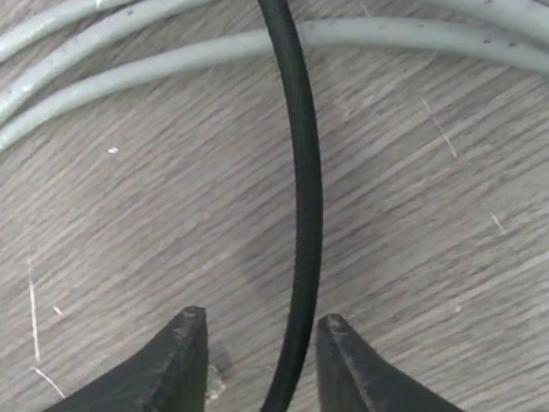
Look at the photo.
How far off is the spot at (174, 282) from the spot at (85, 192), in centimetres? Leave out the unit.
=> 4
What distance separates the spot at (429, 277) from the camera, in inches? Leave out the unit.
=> 6
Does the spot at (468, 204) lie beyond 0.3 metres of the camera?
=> No.
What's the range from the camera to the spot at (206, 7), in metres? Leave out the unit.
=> 0.17
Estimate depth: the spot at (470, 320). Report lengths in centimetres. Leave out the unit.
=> 15
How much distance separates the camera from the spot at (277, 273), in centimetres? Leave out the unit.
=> 16
